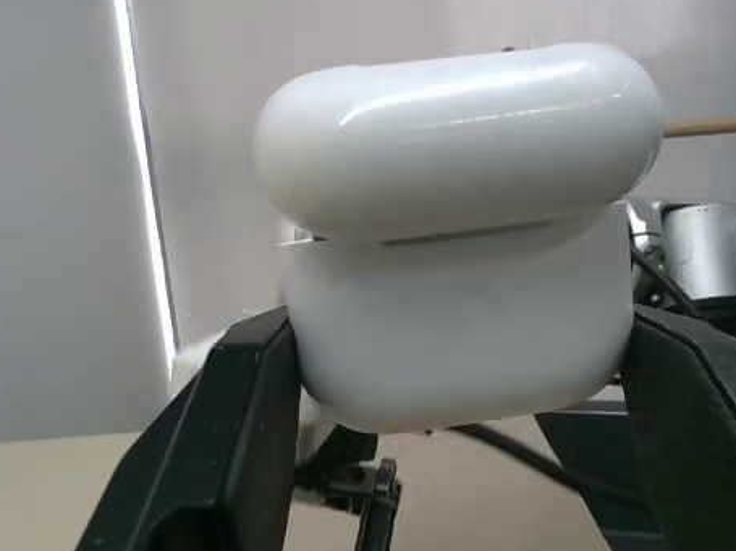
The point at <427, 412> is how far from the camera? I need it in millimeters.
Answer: 92 millimeters.
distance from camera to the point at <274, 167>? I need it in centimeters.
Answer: 7.7 centimeters.
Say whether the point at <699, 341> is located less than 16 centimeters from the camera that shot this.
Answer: Yes.
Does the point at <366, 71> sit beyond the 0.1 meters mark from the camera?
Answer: No.
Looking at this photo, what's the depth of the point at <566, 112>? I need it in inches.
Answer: 2.8 inches.
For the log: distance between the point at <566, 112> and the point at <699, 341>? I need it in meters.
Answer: 0.033 meters.
